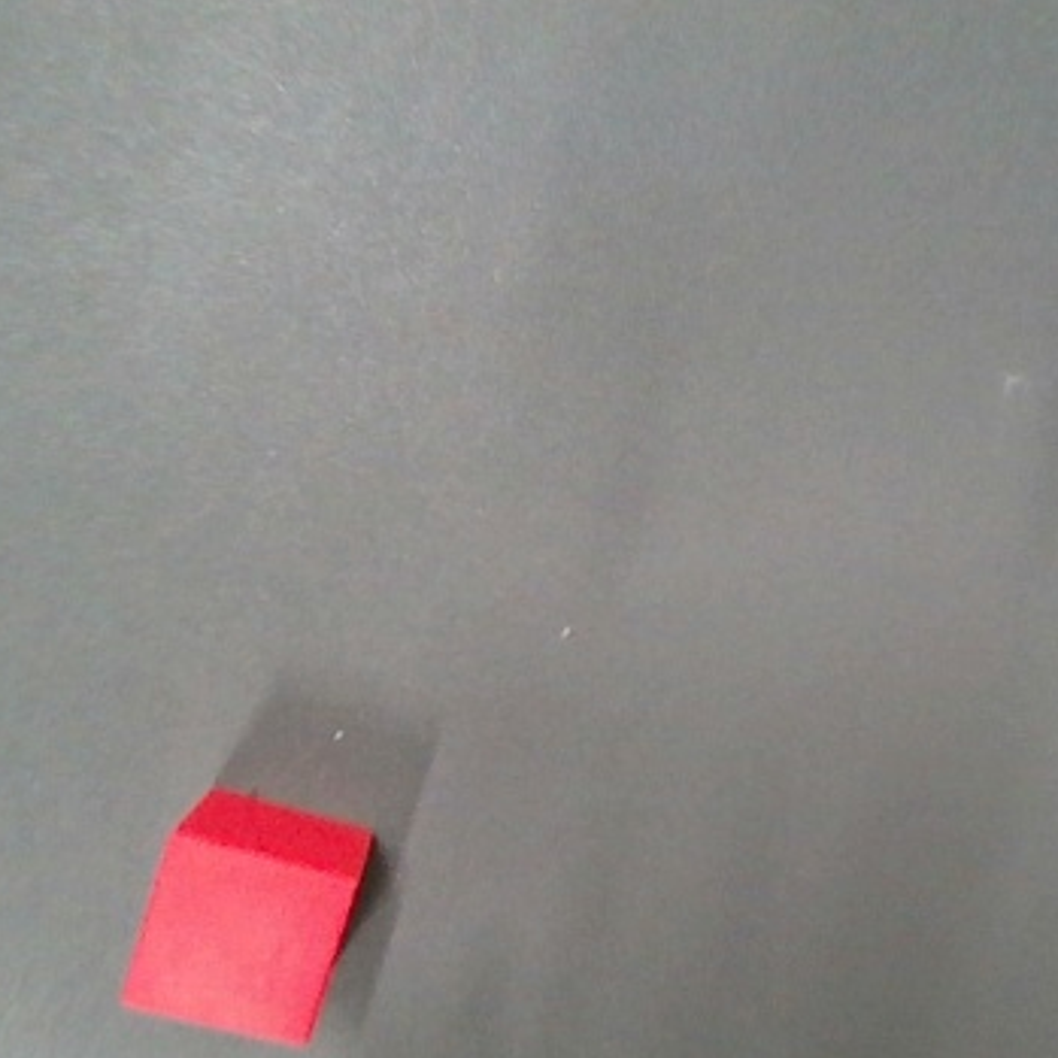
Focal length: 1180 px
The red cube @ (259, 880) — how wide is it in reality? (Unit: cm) About 3.5 cm across.
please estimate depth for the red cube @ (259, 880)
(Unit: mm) Roughly 213 mm.
